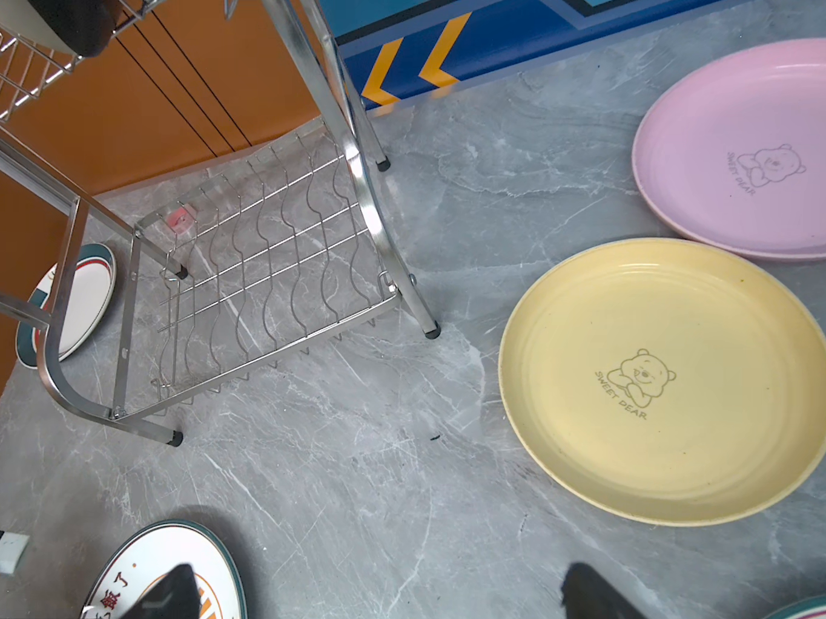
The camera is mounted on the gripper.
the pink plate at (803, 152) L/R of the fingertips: Right
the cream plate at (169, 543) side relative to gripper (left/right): Left
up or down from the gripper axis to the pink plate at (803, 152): Up
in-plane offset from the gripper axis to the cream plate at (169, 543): Left by 20.7 cm, down by 25.8 cm
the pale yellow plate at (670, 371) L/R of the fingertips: Right
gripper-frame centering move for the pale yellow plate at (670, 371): Right by 21.7 cm, down by 6.0 cm
